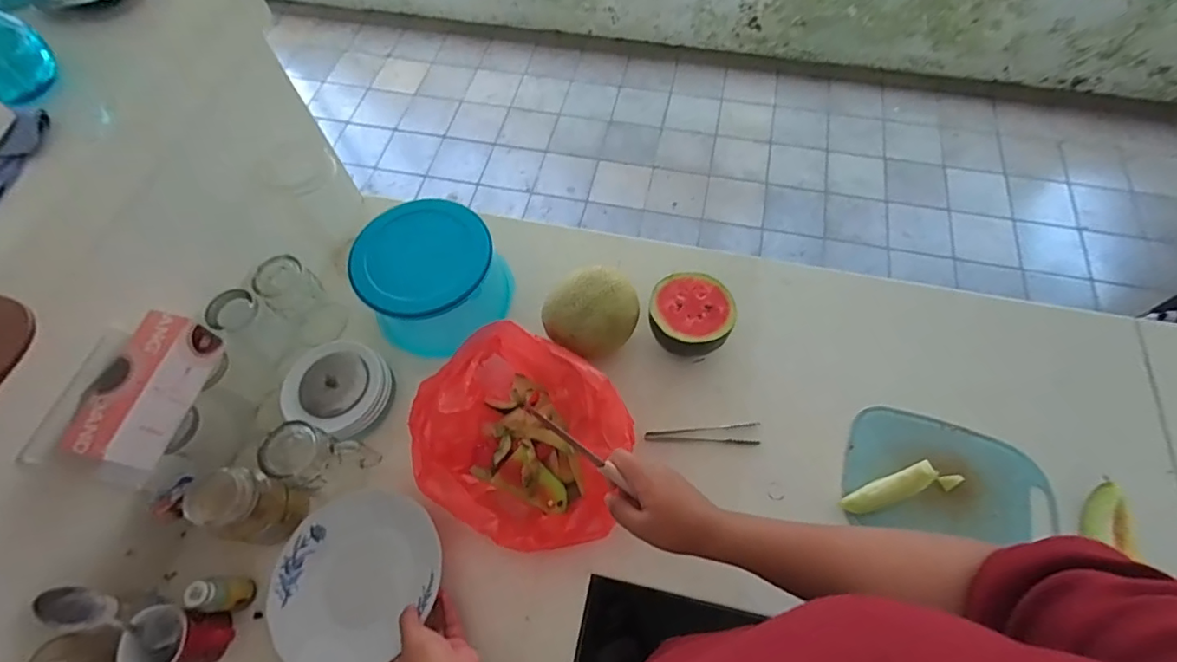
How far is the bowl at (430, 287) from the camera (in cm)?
77.8
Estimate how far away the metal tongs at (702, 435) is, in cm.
70.6
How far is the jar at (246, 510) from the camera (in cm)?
60.8
